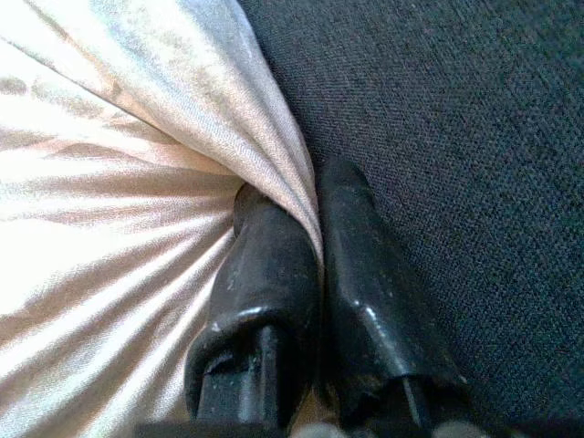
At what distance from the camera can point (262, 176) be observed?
6.9cm

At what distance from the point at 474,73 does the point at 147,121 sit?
7.3 centimetres

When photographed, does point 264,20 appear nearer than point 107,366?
No

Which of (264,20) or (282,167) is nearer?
(282,167)

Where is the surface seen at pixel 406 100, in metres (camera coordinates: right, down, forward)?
(0.027, -0.027, 0.085)

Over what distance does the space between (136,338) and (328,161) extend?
6.2 centimetres

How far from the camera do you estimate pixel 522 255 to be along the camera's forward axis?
7.4cm

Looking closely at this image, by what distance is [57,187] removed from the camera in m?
0.090

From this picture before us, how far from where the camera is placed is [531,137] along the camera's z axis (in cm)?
7.1

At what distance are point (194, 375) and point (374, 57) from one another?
8.0cm

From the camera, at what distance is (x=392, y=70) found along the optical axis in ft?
0.285

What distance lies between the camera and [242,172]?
0.072m

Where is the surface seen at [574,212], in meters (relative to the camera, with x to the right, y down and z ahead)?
(0.054, -0.001, 0.069)

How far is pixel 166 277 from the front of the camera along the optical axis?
0.087 meters

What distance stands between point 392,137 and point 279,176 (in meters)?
0.034

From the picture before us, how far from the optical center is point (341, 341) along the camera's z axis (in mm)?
58

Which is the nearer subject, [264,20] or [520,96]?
[520,96]

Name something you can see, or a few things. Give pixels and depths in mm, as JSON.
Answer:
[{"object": "pale quilt", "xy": [109, 200], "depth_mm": 90}]
